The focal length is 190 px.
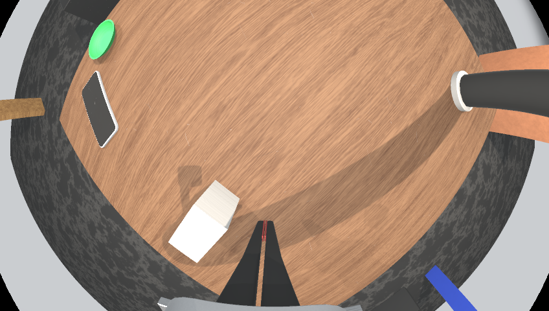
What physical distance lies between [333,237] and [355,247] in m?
0.061

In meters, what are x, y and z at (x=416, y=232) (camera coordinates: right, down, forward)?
(0.319, 0.172, 0.306)

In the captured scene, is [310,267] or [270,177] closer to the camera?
[270,177]

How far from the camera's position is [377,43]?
234mm

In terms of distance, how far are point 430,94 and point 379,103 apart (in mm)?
131

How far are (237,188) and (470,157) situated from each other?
547mm

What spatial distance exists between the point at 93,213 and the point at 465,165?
8.019 ft

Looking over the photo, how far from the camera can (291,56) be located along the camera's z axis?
24.0 cm

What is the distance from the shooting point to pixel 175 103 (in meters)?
0.251

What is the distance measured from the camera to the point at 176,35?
22.8 centimetres

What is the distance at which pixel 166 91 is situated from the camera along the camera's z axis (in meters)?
0.247

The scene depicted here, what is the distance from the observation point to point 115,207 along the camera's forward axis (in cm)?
28.7

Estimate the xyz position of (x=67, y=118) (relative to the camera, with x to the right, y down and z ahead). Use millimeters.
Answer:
(-511, -92, 244)

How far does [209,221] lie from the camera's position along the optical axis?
0.192 metres

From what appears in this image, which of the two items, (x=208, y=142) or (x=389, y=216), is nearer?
(x=208, y=142)

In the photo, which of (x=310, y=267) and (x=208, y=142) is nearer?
(x=208, y=142)

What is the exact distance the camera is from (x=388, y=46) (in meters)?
0.234
